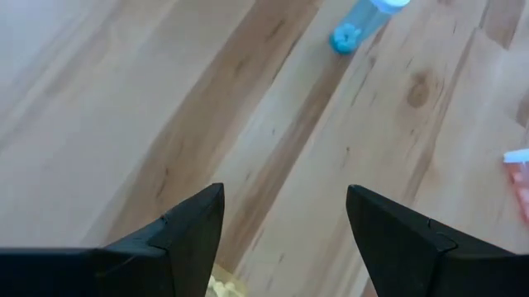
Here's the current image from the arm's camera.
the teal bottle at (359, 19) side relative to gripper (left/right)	right
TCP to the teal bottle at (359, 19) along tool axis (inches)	4
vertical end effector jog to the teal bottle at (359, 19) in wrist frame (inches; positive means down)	-3
